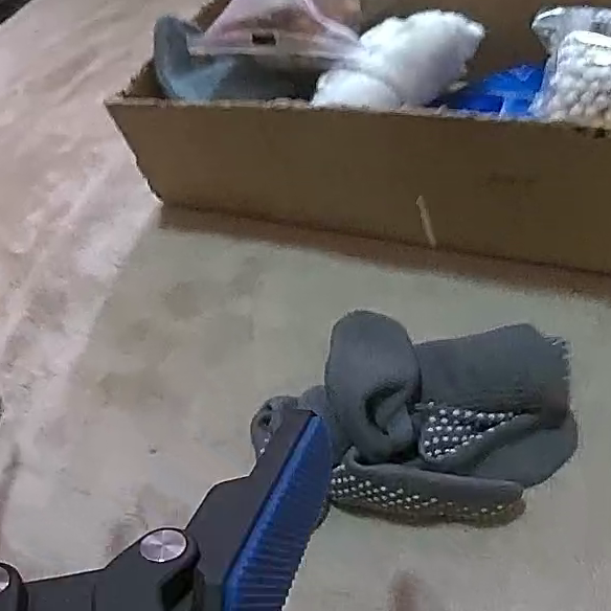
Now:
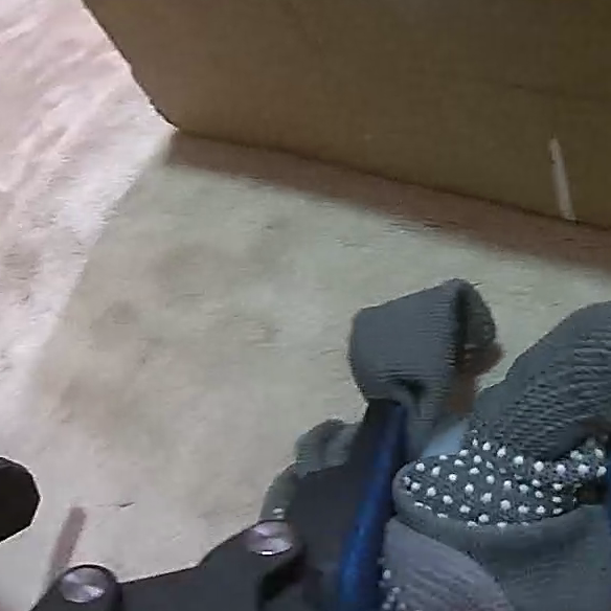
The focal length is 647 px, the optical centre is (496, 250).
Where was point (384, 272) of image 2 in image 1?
[322, 287]
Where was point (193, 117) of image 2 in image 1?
[181, 194]
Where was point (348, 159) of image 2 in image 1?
[294, 219]
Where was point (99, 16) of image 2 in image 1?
[121, 125]
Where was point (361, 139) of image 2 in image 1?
[304, 205]
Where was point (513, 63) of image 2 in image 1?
[392, 155]
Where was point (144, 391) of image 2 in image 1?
[165, 375]
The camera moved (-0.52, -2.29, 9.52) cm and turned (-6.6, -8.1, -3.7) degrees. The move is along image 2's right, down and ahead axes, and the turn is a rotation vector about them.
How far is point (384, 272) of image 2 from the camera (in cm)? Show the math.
Match in image 1: (322, 287)
Lens distortion: small
With the camera's turn undone = (322, 287) rotated by (6.6, 8.1, 3.7) degrees = (417, 204)
Disparity in y = 204 - 272 = -68 px
Pixels from centre = 204 - 250 = -46 px
Depth = (focal length · move down - pixels from centre · move ahead) / disparity = (647 · (-2.29) - (-46) · 9.52) / (-68) = (-1481.63 - (-437.92)) / (-68) = -1043.71 / (-68) = 15.3 cm
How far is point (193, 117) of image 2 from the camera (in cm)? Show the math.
Match in image 1: (181, 194)
Lens distortion: too large to triangulate
Depth ≈ 18.6 cm
